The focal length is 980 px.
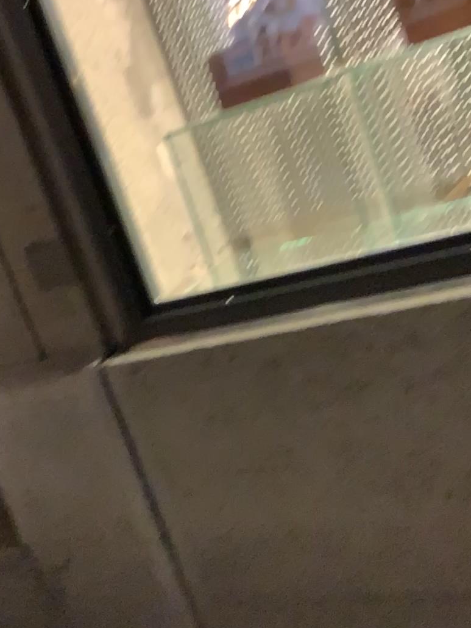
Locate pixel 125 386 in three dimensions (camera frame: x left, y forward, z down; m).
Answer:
(0.19, 1.67, 0.13)

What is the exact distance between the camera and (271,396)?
157cm

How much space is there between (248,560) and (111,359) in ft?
1.39

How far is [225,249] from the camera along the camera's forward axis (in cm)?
216

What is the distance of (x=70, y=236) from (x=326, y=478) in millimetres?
585

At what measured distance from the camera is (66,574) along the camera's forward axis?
6.24 feet

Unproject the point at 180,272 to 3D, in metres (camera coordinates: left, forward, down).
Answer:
(0.10, 1.78, -0.08)

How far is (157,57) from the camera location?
2.02m

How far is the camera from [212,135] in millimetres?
2121

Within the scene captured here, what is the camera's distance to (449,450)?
148 cm

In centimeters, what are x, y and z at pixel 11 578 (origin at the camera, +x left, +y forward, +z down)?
(45, 196, 54)

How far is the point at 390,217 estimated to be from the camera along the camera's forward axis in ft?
5.07

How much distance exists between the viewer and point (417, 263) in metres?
1.42

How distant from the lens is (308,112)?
6.73ft
